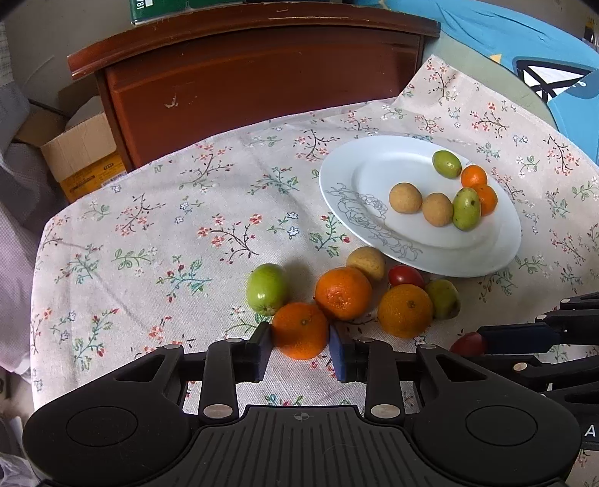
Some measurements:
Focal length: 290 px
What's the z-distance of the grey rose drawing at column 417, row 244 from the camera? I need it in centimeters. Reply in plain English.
The grey rose drawing at column 417, row 244 sits 20.9 centimeters from the camera.
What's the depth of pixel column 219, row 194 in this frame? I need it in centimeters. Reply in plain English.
Measured from the camera, pixel column 219, row 194 is 26.1 centimeters away.
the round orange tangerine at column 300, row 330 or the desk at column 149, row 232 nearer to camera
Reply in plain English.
Comparing how far the round orange tangerine at column 300, row 330 and the desk at column 149, row 232 are from the camera, the nearer is the round orange tangerine.
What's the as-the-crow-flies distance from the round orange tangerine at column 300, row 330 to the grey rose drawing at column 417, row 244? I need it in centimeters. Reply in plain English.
The Euclidean distance from the round orange tangerine at column 300, row 330 to the grey rose drawing at column 417, row 244 measures 12.3 centimeters.
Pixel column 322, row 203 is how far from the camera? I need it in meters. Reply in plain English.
The distance between the lens and pixel column 322, row 203 is 0.254 meters.
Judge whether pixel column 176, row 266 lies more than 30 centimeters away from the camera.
no
